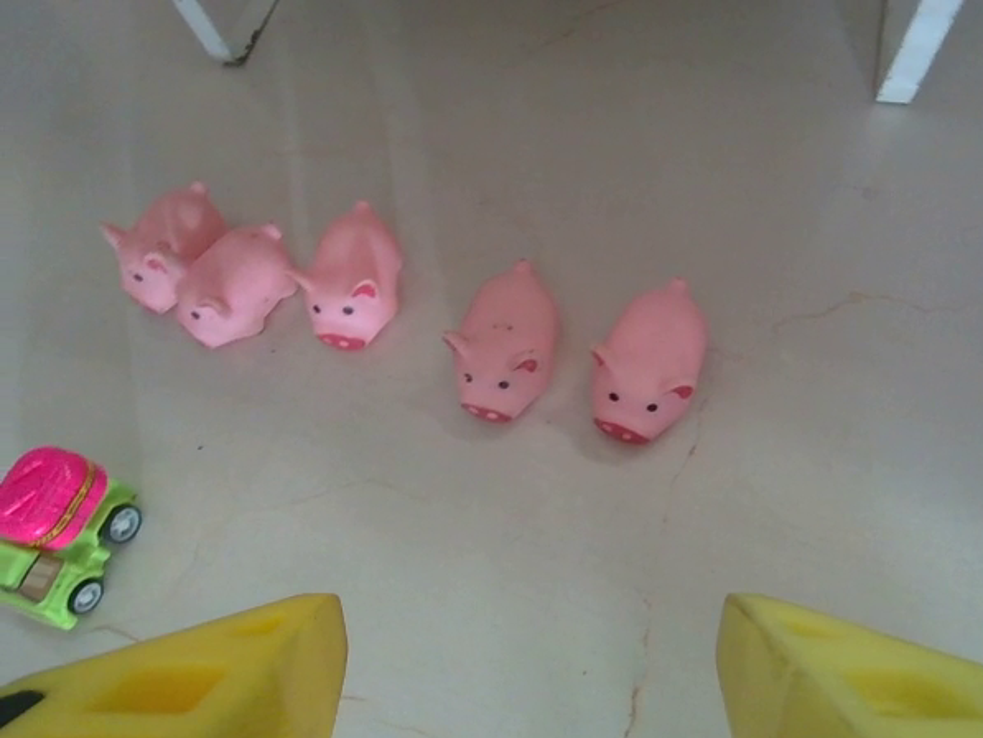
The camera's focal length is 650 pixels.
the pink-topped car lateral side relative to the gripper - left
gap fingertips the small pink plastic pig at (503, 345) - 4 inches
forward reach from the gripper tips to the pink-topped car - 3 inches
